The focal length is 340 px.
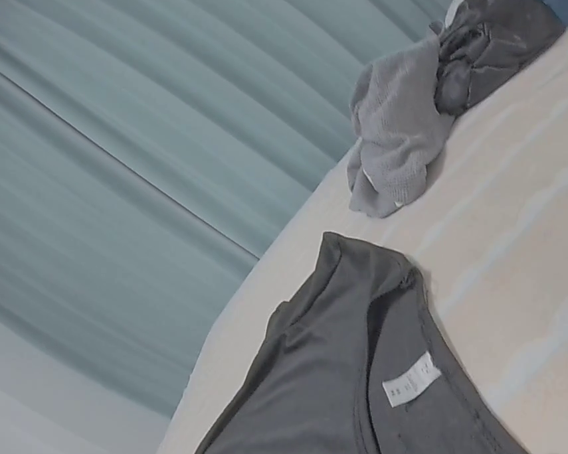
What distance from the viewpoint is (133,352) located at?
2.293 m

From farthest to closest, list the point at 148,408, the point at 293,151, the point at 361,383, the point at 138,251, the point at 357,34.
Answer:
the point at 148,408, the point at 138,251, the point at 293,151, the point at 357,34, the point at 361,383

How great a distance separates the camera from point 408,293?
8.64 inches

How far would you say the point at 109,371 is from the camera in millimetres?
2398

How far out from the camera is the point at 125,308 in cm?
213.1

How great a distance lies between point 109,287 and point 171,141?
973 millimetres

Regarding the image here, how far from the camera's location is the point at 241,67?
1.510m

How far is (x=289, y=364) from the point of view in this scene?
34.3 centimetres

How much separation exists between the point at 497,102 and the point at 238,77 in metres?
1.362

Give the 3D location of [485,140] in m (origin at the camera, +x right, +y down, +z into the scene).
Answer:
(0.177, -0.091, 0.290)

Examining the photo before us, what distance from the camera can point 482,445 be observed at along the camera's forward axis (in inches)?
3.68

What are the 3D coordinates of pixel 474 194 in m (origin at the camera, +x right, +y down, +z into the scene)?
(0.139, -0.031, 0.238)

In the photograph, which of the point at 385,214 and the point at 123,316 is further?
the point at 123,316

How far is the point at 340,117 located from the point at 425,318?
1.435 meters

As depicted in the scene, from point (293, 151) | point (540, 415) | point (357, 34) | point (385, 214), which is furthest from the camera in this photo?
point (293, 151)

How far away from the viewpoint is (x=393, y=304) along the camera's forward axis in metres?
0.224

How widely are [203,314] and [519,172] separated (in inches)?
79.33

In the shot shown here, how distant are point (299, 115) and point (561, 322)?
1.529 metres

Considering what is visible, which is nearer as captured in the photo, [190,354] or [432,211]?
[432,211]

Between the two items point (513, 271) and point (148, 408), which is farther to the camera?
point (148, 408)

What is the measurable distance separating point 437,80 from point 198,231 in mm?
1564

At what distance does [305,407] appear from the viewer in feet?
0.793

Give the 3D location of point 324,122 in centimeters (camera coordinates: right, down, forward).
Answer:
(15.7, -45.3, 153.4)
